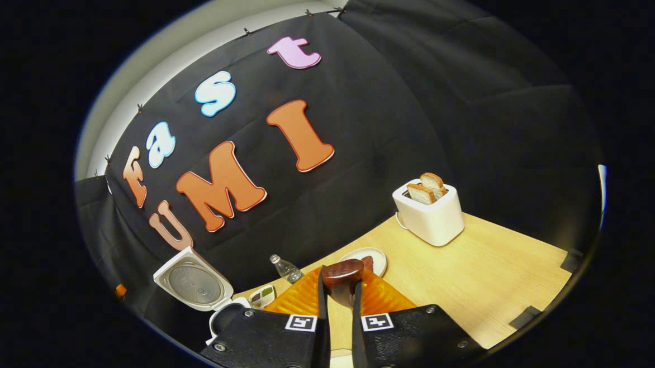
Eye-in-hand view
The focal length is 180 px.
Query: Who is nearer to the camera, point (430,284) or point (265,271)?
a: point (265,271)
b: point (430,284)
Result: b: point (430,284)
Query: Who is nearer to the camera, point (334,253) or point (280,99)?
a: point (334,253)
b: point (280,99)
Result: b: point (280,99)
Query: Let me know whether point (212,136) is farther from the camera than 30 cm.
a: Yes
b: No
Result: a: Yes
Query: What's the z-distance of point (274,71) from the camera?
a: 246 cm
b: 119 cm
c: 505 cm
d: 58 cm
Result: d: 58 cm
